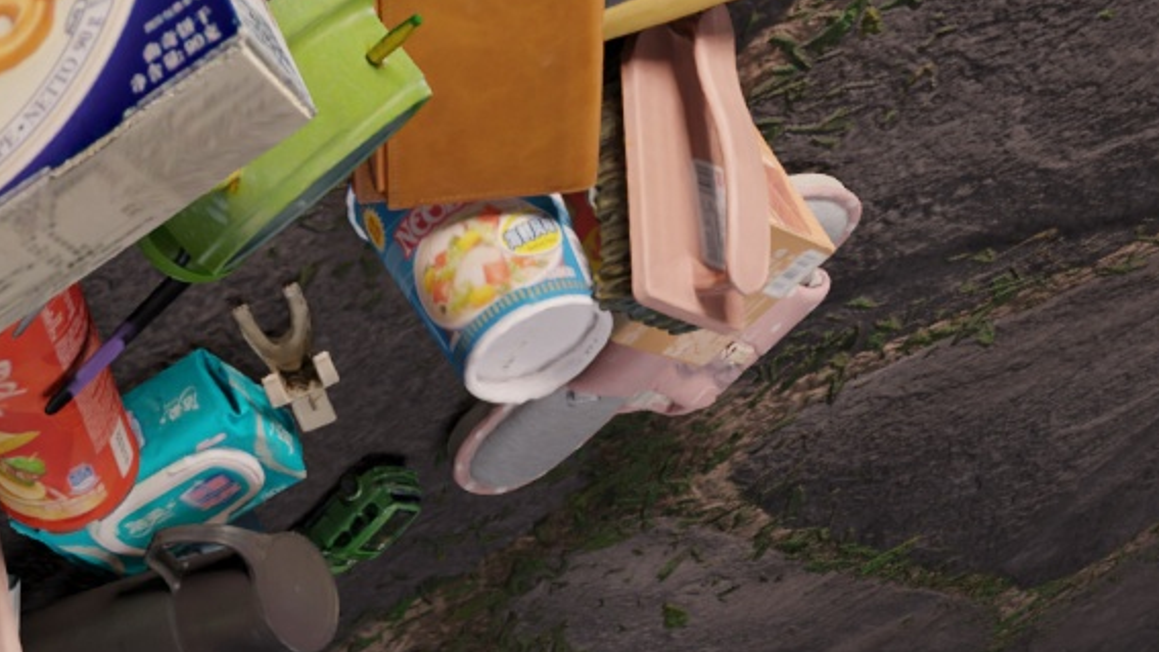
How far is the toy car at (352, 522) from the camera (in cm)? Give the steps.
Opposite edges: (322, 558), (412, 468)
Actual size across the view ~ 7.1 cm
Size in pixels = sqrt((412 - 322)**2 + (558 - 468)**2) = 127 px
Focal length ~ 1880 px
Distance = focal length * actual size / size in pixels = 1880 * 7.1 / 127 = 105.1 cm
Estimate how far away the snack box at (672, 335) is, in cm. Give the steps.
Opposite edges: (588, 265), (861, 207)
Actual size across the view ~ 13.2 cm
Size in pixels = sqrt((861 - 588)**2 + (265 - 207)**2) = 279 px
Distance = focal length * actual size / size in pixels = 1880 * 13.2 / 279 = 88.9 cm
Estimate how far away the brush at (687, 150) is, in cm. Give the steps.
Opposite edges: (703, 12), (722, 332)
Actual size across the view ~ 13.8 cm
Size in pixels = sqrt((722 - 703)**2 + (332 - 12)**2) = 321 px
Distance = focal length * actual size / size in pixels = 1880 * 13.8 / 321 = 80.8 cm
